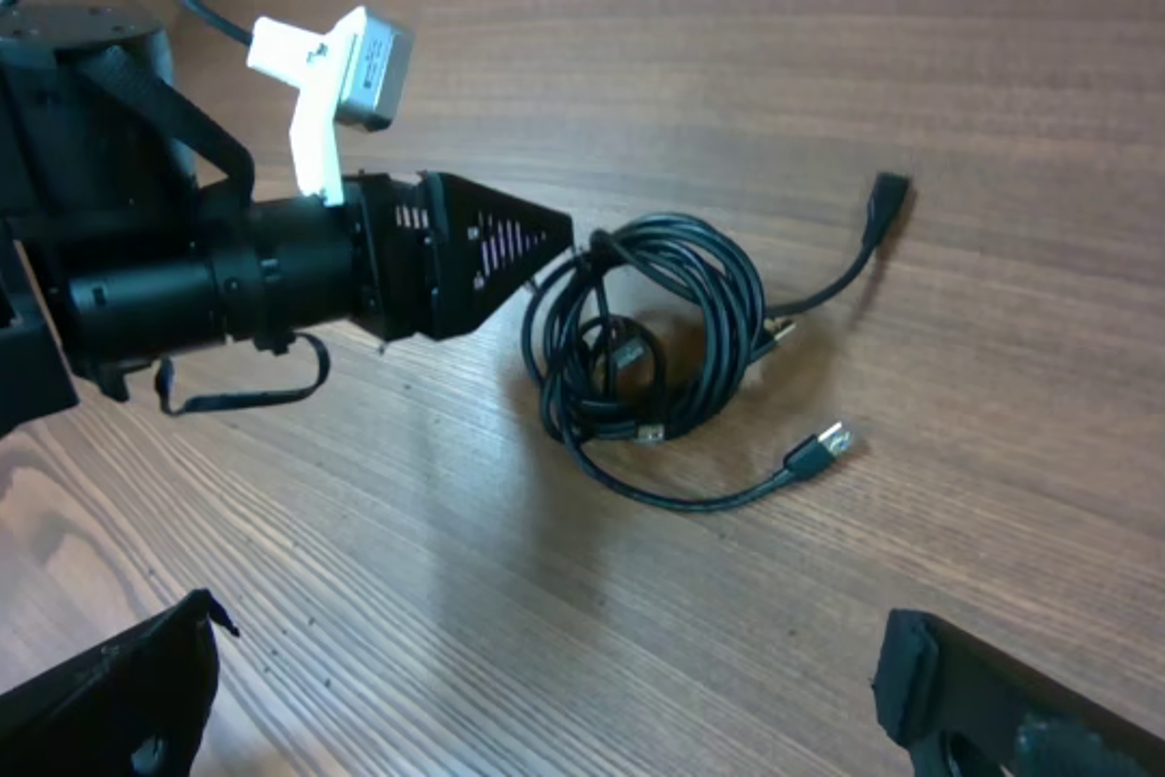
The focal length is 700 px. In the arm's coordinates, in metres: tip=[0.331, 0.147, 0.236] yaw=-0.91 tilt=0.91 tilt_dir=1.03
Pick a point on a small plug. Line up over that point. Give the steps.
Small plug: pixel (894, 184)
Going straight down, the gripper lands at: (798, 670)
Offset right in the image ≈ 0.074 m
Offset up in the image ≈ 0.225 m
Image right, in the arm's axes = (cos(yaw), sin(yaw)) = (cos(-0.91), sin(-0.91)) = (0.614, -0.790)
Image up, in the arm's axes = (-sin(yaw), cos(yaw)) = (0.790, 0.614)
Move = offset right × image right + offset up × image up = 0.074 × (0.614, -0.790) + 0.225 × (0.790, 0.614) = (0.223, 0.080) m
Target = tip + move = (0.331, 0.147) + (0.223, 0.080) = (0.554, 0.227) m
Length of the move = √(0.223² + 0.080²) = 0.237 m
Lined up before moving (within 0.02 m)? 0.237 ≥ 0.02, so no
